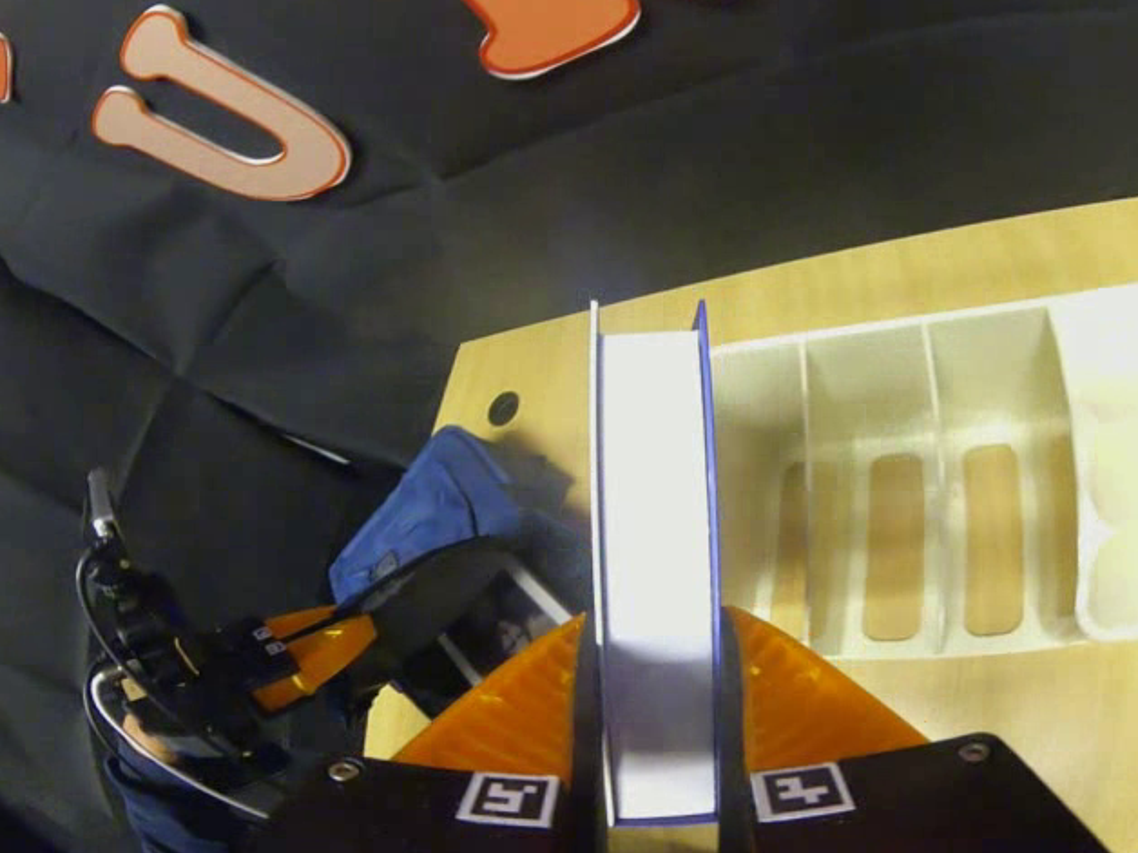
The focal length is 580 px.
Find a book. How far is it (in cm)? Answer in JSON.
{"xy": [656, 522], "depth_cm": 15.0}
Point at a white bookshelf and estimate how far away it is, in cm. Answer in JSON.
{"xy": [981, 468], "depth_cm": 41.3}
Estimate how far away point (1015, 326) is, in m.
0.311
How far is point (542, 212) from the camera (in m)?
0.559
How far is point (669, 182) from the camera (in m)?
0.504
